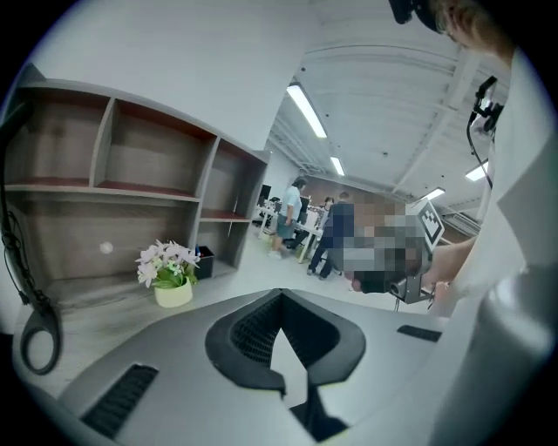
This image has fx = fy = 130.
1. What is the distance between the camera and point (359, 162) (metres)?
3.25 meters
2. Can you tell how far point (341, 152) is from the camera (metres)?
3.15 meters
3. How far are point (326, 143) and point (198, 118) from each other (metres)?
3.46 meters
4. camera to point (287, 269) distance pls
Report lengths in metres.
2.31 meters
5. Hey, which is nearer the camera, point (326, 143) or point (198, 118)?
point (198, 118)
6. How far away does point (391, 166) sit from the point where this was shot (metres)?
2.63 meters
